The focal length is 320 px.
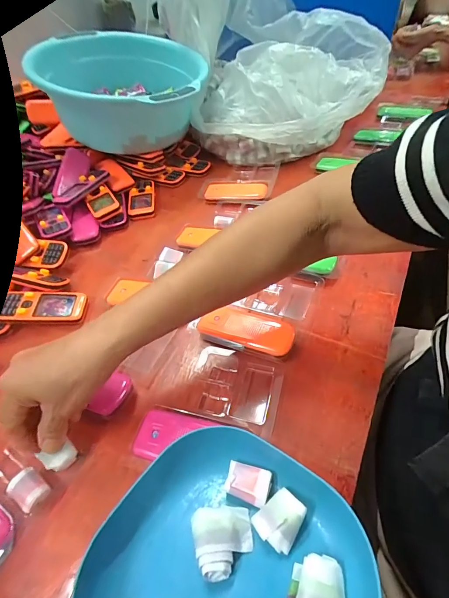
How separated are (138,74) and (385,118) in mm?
505

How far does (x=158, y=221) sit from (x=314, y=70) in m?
0.347

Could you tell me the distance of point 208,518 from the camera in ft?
0.677

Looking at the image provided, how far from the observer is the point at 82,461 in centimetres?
28.6

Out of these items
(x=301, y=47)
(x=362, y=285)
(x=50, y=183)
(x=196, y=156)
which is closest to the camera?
(x=362, y=285)

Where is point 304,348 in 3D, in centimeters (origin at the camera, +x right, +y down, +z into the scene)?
(8.7, 5.4, 34.9)

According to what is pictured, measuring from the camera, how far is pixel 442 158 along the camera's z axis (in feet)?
0.631

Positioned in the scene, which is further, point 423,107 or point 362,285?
point 423,107

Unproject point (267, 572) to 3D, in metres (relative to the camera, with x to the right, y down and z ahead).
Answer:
(0.026, 0.163, 0.191)

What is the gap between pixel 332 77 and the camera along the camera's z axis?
49.9 cm

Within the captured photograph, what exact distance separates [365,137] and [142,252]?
0.486m

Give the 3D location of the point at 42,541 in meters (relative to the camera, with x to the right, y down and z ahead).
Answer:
(-0.144, 0.191, 0.253)

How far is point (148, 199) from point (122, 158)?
103mm

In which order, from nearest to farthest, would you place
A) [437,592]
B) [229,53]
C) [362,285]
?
[437,592], [362,285], [229,53]

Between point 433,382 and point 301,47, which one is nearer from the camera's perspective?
point 433,382

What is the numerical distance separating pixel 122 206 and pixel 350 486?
488 millimetres

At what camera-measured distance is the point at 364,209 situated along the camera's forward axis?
0.243m

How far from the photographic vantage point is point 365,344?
1.139 ft

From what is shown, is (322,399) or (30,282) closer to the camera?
(322,399)

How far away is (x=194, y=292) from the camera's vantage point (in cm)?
26.2

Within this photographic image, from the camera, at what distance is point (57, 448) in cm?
27.3

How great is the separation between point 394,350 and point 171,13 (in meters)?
0.718

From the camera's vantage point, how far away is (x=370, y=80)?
0.503m
